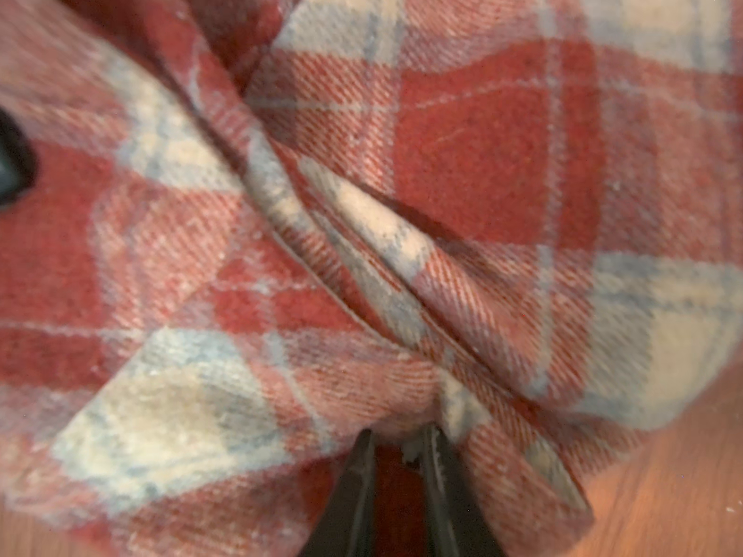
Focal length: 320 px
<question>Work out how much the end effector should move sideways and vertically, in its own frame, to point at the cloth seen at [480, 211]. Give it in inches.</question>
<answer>right: 0.8 inches, up: 2.4 inches</answer>
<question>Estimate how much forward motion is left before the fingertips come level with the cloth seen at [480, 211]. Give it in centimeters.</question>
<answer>2.7 centimeters</answer>
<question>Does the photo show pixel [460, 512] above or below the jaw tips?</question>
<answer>below</answer>
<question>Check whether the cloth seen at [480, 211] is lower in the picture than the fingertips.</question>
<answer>no</answer>
